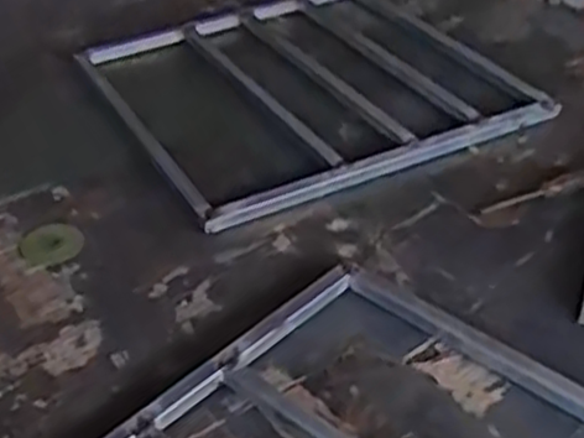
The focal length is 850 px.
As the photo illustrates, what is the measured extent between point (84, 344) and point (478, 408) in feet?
1.33

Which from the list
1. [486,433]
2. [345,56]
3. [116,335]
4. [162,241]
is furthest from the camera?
[345,56]

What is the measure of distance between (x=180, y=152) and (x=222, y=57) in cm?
22.3

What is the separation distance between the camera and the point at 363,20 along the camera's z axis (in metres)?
1.47

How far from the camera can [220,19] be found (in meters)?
1.51

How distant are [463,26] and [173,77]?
0.49 meters

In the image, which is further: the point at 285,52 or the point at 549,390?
the point at 285,52

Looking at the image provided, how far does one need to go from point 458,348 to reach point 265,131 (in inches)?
17.39

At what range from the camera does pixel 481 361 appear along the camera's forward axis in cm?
87.1

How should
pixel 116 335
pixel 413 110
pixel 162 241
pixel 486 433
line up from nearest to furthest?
pixel 486 433, pixel 116 335, pixel 162 241, pixel 413 110

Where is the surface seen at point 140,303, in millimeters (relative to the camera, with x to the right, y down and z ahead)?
(-170, 95, 940)

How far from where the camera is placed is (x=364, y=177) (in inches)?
43.42

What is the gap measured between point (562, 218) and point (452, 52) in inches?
15.66

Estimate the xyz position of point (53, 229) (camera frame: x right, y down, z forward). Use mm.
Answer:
(-299, 13, 1045)

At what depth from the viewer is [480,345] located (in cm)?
88.7

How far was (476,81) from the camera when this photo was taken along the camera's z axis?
127.9 centimetres

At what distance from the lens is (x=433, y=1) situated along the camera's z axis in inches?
61.30

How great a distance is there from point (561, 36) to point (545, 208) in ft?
1.48

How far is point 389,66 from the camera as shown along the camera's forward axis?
1350 mm

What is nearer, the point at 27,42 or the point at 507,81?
the point at 507,81

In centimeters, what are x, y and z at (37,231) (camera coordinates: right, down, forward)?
(-31.9, 1.6, 104.3)

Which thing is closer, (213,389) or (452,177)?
(213,389)

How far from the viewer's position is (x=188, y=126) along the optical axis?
1315mm
